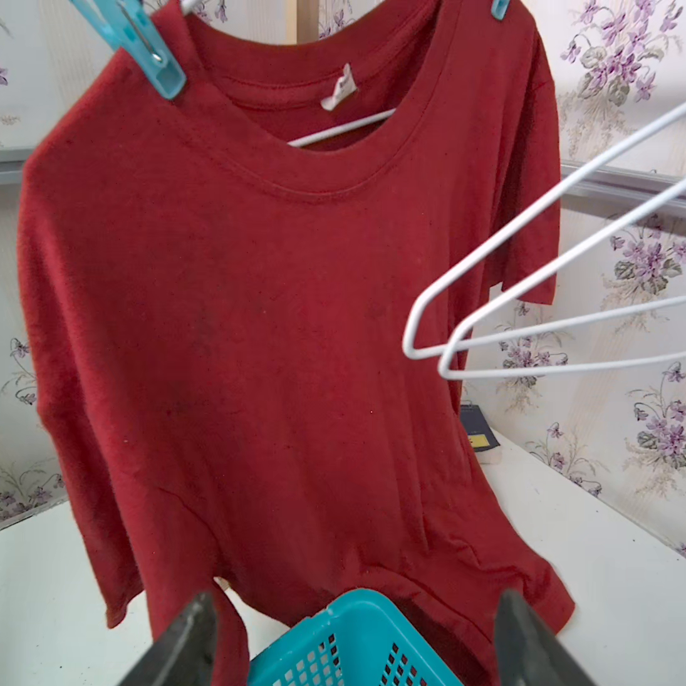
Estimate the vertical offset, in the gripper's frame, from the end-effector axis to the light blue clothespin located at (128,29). 5 in up.
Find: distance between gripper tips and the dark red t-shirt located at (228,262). 7 in.
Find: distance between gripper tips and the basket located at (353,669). 14 in.
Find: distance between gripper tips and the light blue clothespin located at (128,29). 8 in.
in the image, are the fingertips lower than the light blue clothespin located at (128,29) Yes.
